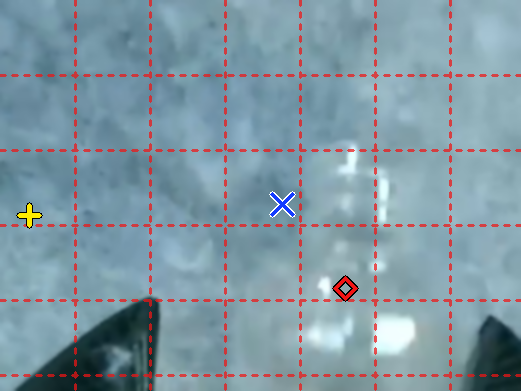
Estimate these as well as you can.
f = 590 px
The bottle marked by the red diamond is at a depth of 12.6 cm.
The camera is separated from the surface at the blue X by 11.8 cm.
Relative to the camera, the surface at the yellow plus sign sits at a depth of 11.9 cm.
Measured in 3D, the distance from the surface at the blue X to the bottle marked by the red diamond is 2.4 cm.
